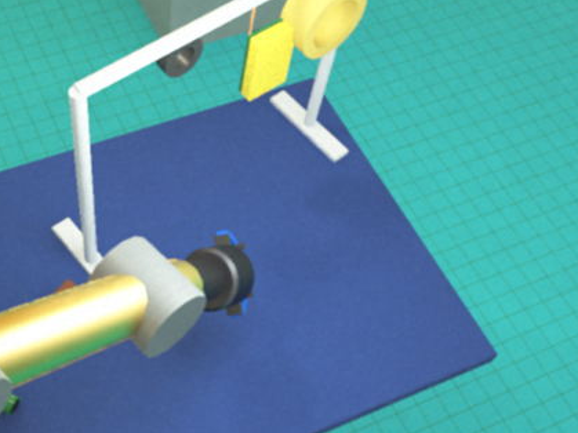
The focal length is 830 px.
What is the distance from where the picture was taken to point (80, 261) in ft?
3.915

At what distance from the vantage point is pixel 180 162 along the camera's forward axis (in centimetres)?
133.6

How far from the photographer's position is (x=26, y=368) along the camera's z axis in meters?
0.686

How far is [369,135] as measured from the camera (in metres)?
2.467

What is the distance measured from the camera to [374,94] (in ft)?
8.403

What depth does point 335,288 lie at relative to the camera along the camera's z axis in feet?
4.105

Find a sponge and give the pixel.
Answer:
(266,58)

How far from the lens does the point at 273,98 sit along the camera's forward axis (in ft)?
4.679
